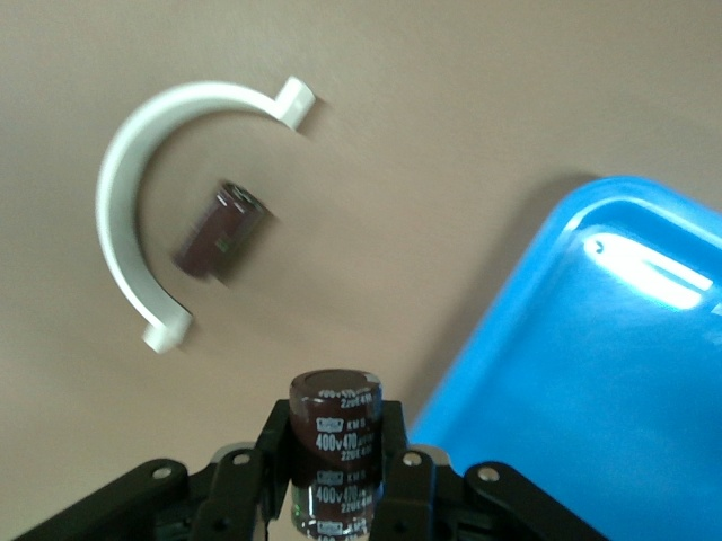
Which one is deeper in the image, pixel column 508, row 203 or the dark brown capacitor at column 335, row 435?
Pixel column 508, row 203
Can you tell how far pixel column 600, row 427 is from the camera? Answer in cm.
26.5 centimetres
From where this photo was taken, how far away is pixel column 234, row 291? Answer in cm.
30.2 centimetres
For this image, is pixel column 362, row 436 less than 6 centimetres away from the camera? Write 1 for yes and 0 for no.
0
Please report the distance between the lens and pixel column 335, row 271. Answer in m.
0.286 metres
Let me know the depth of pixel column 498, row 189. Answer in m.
0.259 metres
